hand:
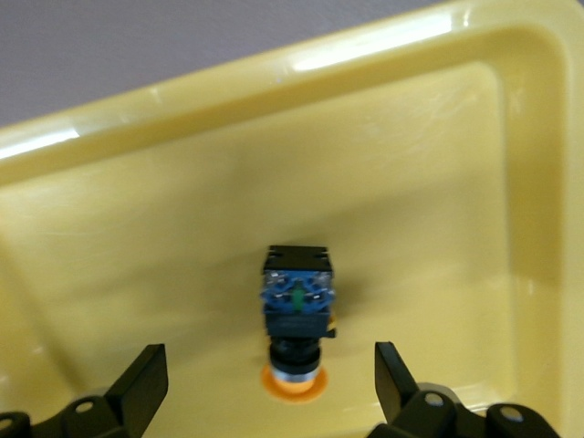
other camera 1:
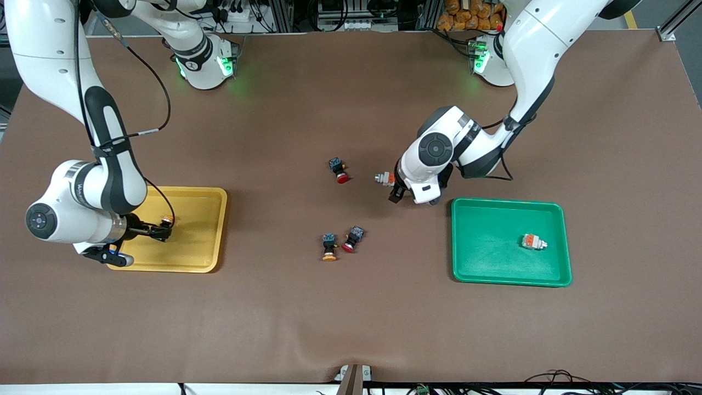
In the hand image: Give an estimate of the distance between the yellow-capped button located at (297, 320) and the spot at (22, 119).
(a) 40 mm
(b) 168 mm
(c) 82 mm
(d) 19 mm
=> b
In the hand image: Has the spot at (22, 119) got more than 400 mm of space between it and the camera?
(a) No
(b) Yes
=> a
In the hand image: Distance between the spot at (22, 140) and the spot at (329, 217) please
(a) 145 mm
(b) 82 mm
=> a
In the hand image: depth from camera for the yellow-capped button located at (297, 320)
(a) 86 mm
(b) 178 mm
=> b
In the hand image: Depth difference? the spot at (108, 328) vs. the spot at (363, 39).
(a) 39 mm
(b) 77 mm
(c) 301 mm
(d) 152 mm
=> b
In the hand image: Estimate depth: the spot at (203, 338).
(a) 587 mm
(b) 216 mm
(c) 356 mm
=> b
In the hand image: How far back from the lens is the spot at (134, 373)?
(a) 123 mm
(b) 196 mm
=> a
